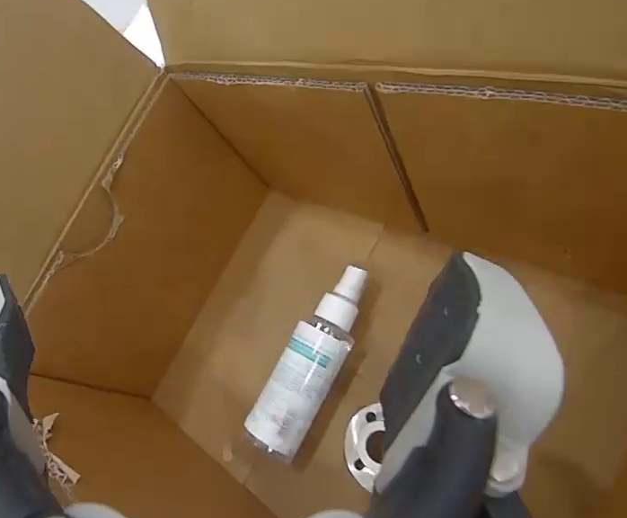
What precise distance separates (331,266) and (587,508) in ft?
0.672

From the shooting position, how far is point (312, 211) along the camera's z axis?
14.49 inches

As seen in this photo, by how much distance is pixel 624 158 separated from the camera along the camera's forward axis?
174 mm

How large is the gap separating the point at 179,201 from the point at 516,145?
0.717 feet

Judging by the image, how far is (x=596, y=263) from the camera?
25.1cm

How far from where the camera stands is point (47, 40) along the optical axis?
21.9 cm

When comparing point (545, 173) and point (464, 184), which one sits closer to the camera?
point (545, 173)

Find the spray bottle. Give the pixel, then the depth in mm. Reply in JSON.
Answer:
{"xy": [303, 377], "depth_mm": 285}

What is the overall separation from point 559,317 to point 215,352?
241 millimetres

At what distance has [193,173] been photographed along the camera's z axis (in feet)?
1.028

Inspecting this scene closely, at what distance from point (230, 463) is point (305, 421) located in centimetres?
8.0

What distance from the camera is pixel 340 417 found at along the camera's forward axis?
0.984ft

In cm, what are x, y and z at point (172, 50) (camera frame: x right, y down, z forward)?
(-8.5, -12.5, 24.7)

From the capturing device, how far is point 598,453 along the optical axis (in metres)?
0.245

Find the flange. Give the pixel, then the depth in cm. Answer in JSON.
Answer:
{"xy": [364, 434], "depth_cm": 27.7}

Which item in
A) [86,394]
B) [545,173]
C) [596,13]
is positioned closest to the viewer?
[596,13]

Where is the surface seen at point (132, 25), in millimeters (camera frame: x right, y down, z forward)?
(-292, -380, 652)

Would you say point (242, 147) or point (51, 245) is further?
point (242, 147)

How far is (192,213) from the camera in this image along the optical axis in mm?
327
